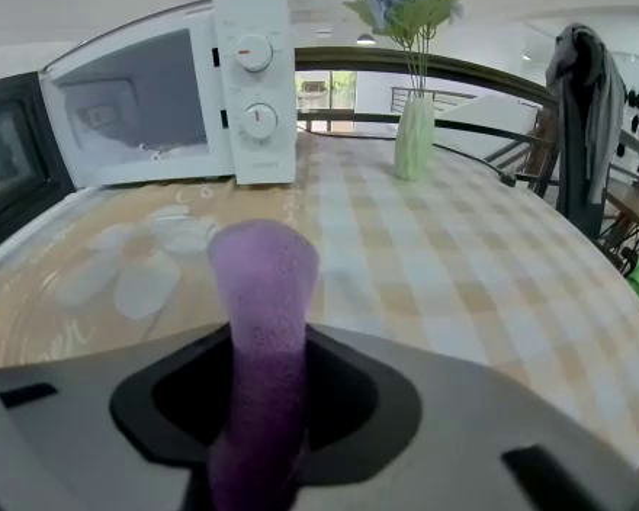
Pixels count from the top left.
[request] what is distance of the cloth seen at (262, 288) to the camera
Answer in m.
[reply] about 0.10 m
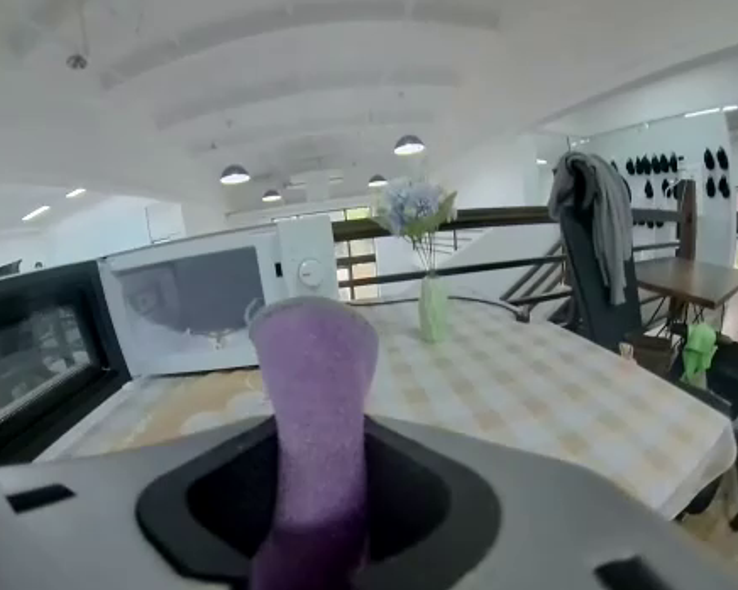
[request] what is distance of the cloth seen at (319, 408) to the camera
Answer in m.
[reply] about 0.09 m
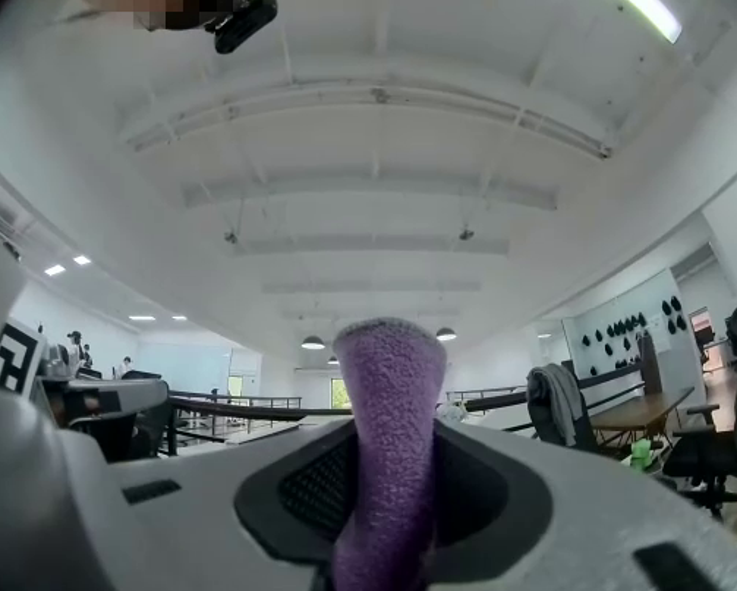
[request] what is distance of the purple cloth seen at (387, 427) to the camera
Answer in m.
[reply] about 0.08 m
